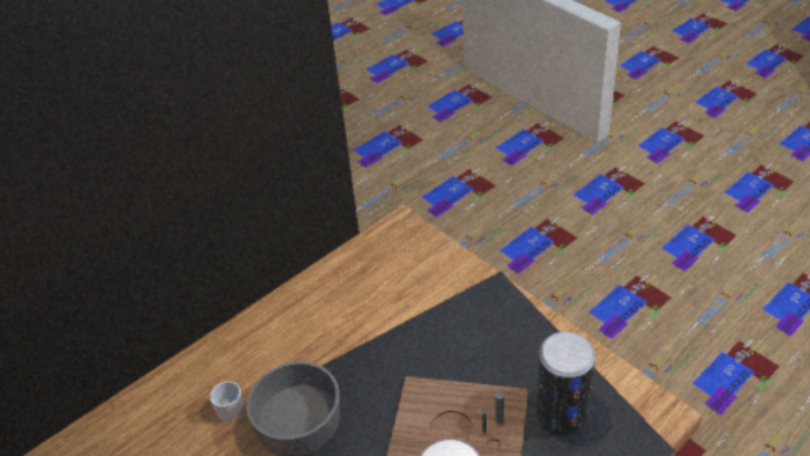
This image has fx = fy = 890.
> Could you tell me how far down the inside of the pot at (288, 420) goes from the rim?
approx. 1.6 inches
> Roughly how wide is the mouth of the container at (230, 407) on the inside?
approx. 1.3 inches
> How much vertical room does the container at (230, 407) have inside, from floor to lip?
approx. 1.2 inches
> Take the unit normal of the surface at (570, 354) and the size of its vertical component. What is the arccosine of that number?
approx. 0 deg
